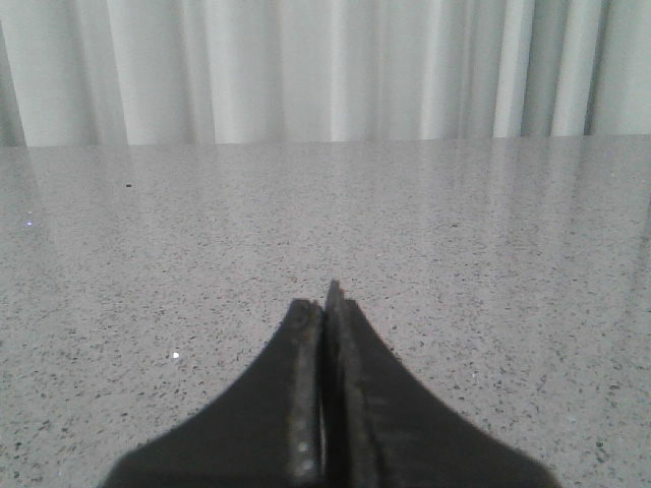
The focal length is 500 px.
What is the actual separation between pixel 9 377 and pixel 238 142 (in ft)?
1.73

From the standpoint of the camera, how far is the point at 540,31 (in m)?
0.70

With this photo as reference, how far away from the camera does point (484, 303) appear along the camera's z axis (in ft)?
1.00

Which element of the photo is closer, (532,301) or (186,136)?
(532,301)

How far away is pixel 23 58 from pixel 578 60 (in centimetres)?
77.2

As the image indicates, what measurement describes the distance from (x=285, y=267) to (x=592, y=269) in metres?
0.21

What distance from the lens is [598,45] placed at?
709mm

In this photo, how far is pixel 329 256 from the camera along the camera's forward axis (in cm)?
37.3

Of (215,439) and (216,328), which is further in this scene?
(216,328)

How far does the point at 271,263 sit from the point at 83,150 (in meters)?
0.50

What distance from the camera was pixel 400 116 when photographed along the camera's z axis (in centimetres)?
74.4

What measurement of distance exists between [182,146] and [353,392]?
0.71 m

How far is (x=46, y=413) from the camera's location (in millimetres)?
229

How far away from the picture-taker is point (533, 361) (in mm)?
251

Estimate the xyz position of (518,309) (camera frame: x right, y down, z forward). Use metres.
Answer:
(0.114, 0.052, 0.297)

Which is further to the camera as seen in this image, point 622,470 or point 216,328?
point 216,328

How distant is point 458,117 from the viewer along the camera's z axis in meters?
0.74

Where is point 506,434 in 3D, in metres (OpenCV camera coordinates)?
(0.074, 0.088, 0.208)

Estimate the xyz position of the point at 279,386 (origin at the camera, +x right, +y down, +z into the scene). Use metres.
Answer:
(-0.007, 0.026, 0.079)

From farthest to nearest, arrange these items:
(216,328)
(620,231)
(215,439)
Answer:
(620,231) → (216,328) → (215,439)

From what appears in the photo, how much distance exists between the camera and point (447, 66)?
705 millimetres

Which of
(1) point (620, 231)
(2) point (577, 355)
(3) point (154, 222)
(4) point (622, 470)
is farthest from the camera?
(3) point (154, 222)
